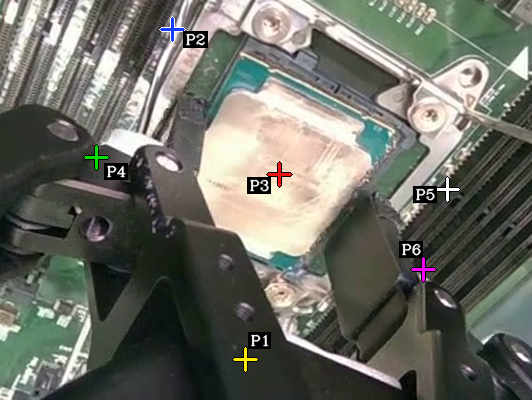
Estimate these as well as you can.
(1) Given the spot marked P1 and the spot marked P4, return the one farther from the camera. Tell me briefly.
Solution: I'd go with the spot marked P4.
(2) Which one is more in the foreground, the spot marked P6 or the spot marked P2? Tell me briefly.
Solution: the spot marked P2
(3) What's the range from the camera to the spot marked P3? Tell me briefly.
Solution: Close to 14.8 cm.
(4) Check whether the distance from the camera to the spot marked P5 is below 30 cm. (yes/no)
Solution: Yes.
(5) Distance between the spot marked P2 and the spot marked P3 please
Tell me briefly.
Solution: Estimated: 4.5 cm.
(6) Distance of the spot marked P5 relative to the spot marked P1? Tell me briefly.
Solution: About 11.0 cm, straight-line.
